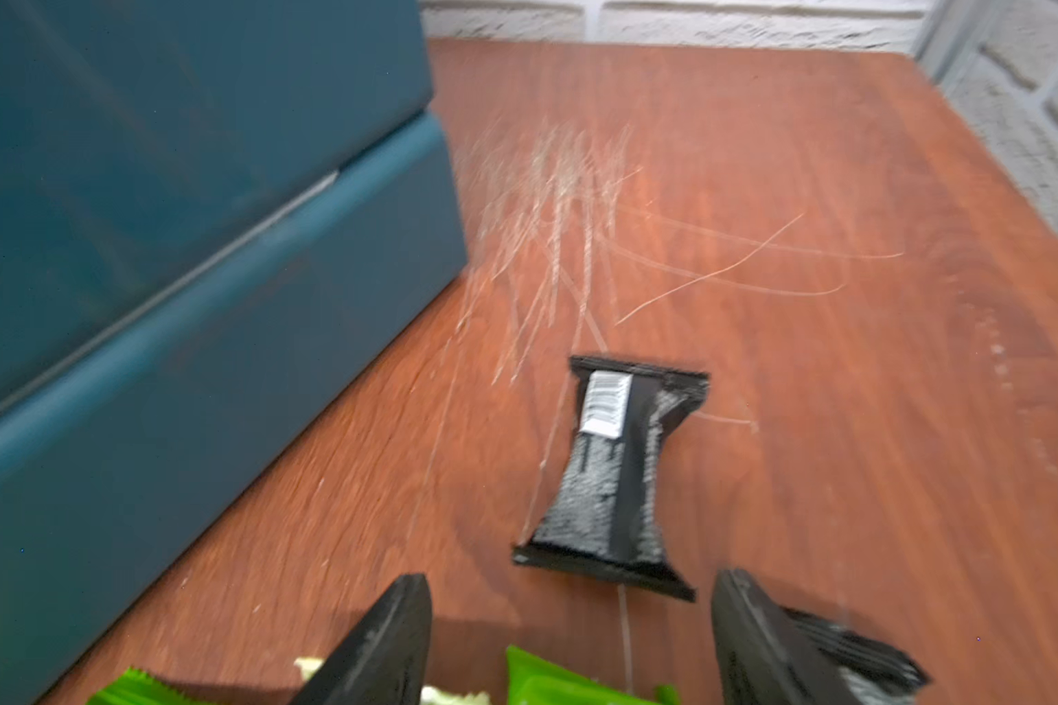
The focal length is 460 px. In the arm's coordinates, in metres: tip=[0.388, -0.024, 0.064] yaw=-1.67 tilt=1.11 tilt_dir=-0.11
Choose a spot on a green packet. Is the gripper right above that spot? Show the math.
Green packet: at (583, 702)
Spot straight below the gripper: (576, 636)
Offset right in the picture ≈ 0.002 m
Offset up in the picture ≈ -0.015 m
Picture right, in the arm's axes = (cos(yaw), sin(yaw)) = (cos(-1.67), sin(-1.67)) = (-0.099, -0.995)
Picture up, in the arm's axes = (-sin(yaw), cos(yaw)) = (0.995, -0.099)
Move = offset right × picture right + offset up × picture up = 0.002 × (-0.099, -0.995) + (-0.015) × (0.995, -0.099) = (-0.015, -0.001) m
Goal = tip + move = (0.388, -0.024) + (-0.015, -0.001) = (0.373, -0.025) m
Distance to move = √((-0.015)² + (-0.001)²) = 0.015 m
Lined up (within 0.02 m)? 0.015 < 0.02, so yes
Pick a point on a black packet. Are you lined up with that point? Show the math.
Black packet: at (612, 475)
Spot straight below the gripper: (576, 636)
Offset right in the picture ≈ 0.009 m
Offset up in the picture ≈ 0.036 m
Picture right, in the arm's axes = (cos(yaw), sin(yaw)) = (cos(-1.67), sin(-1.67)) = (-0.099, -0.995)
Picture up, in the arm's axes = (-sin(yaw), cos(yaw)) = (0.995, -0.099)
Move = offset right × picture right + offset up × picture up = 0.009 × (-0.099, -0.995) + 0.036 × (0.995, -0.099) = (0.035, -0.013) m
Goal = tip + move = (0.388, -0.024) + (0.035, -0.013) = (0.423, -0.037) m
Distance to move = √(0.035² + (-0.013)²) = 0.037 m
Lined up (within 0.02 m)? 0.037 ≥ 0.02, so no
